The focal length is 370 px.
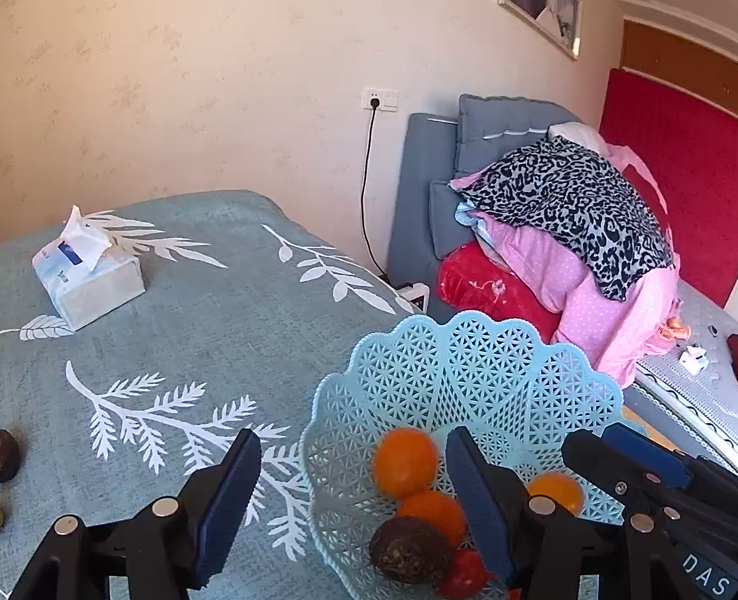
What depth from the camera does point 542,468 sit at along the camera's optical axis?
21.2cm

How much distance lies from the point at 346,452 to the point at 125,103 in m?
1.091

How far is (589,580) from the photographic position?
0.411 feet

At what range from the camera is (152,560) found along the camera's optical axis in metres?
0.048

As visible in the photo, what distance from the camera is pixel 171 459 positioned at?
186mm

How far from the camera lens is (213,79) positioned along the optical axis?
0.888 m

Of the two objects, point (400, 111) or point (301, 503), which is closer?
point (301, 503)

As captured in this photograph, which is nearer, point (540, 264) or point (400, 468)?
point (400, 468)

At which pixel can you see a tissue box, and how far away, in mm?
[88,281], 255 mm

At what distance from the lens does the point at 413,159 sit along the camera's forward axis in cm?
146.9

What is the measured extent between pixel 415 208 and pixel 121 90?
121.4 centimetres

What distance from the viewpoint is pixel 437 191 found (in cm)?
142.7

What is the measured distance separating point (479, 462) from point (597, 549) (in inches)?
1.70

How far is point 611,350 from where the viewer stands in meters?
0.950

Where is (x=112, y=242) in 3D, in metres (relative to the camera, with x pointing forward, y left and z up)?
(0.290, 0.249, 0.064)

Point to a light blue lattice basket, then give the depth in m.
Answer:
(476, 340), 0.251 m

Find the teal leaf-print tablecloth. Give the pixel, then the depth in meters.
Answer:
(180, 375), 0.245 meters

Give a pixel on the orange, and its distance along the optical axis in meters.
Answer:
(405, 461), 0.174 meters

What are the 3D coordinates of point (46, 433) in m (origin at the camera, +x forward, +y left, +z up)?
(0.169, 0.229, -0.087)

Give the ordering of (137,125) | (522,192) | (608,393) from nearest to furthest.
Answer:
(608,393) < (137,125) < (522,192)

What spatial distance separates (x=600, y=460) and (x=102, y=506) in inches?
10.28
